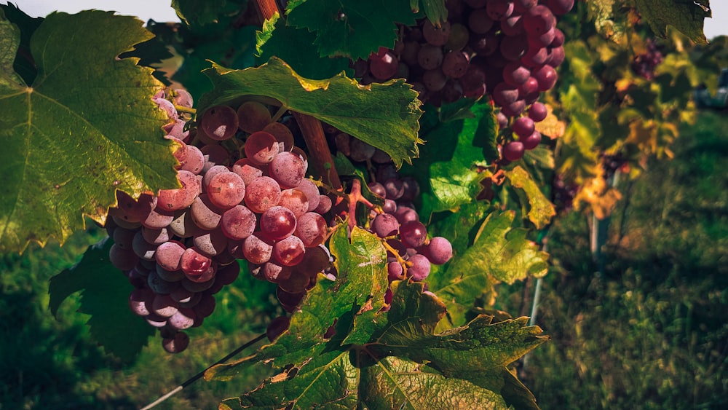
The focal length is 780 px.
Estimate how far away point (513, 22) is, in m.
0.476
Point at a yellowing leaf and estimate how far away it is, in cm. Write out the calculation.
Pixel: (330, 103)
Opposite edges: (206, 72), (418, 124)
Apparent size = √((418 - 206)² + (124 - 72)²) = 218 px
Physical size ≈ 10.2 cm
Depth = focal length × physical size / apparent size = 780 × 10.2 / 218 = 36.5 cm
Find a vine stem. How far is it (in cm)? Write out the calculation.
Pixel: (318, 149)
Opposite edges: (302, 113), (335, 188)
Apparent size = √((335 - 302)² + (188 - 113)²) = 82 px
Physical size ≈ 4.3 cm
Depth = focal length × physical size / apparent size = 780 × 4.3 / 82 = 40.9 cm
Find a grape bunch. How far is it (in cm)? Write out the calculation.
Pixel: (221, 219)
Opposite edges: (140, 315), (291, 132)
Apparent size = √((291 - 140)² + (315 - 132)²) = 237 px
Physical size ≈ 11.7 cm
Depth = focal length × physical size / apparent size = 780 × 11.7 / 237 = 38.5 cm
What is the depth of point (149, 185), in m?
0.338
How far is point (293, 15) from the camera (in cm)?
37.9
